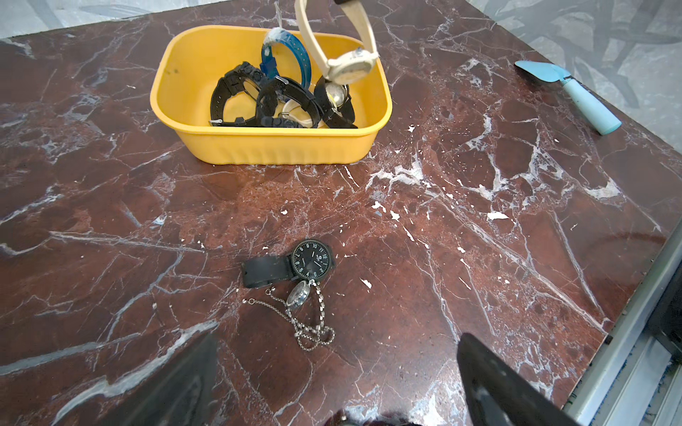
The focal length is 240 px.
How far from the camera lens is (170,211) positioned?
0.815 ft

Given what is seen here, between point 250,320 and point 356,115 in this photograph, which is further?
point 356,115

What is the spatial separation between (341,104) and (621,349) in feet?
1.296

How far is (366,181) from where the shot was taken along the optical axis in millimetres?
297

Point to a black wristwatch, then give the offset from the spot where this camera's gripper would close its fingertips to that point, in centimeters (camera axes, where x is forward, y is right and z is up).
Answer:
(295, 265), offset (13.2, -4.2, 0.2)

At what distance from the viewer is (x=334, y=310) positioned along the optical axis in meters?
0.226

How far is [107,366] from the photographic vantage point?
18.6 cm

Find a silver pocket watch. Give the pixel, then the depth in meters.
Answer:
(298, 295), 0.207 meters

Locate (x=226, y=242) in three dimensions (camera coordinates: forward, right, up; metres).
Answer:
(0.241, -0.114, -0.029)

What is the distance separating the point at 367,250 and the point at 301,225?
75 mm

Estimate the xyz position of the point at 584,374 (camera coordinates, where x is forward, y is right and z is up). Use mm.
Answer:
(229, 236, -147)

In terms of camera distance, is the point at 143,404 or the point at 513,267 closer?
the point at 143,404

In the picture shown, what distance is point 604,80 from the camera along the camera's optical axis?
19.18 inches

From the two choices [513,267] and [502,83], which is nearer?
[513,267]

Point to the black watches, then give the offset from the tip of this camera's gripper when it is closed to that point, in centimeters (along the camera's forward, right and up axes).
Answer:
(265, 99), offset (18.6, -8.7, 17.3)

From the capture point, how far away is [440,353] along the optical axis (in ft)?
0.723

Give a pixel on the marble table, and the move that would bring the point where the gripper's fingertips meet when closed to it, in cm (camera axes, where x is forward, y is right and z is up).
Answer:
(111,221), offset (14.0, -22.6, 4.1)

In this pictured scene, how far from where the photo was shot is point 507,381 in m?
0.070

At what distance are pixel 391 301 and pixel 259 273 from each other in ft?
0.423

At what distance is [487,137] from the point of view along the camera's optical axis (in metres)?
0.363

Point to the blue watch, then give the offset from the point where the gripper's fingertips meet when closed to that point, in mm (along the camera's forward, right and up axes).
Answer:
[296, 48], offset (185, -51, 229)

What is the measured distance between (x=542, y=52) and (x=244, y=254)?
74.3cm
